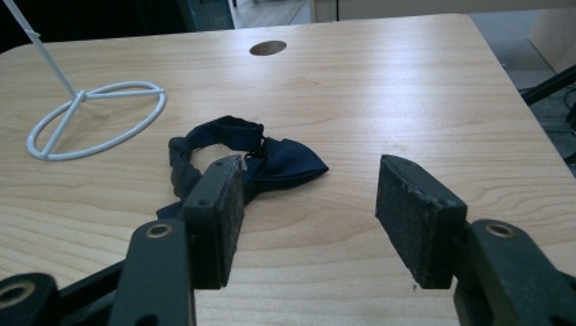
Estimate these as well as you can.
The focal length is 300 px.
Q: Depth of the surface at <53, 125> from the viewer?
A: ~31.3 cm
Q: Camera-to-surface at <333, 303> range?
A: ~14.0 cm
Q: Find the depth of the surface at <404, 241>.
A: ~8.4 cm
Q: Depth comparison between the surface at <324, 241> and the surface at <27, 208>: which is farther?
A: the surface at <27, 208>
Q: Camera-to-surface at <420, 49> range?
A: ~32.4 cm
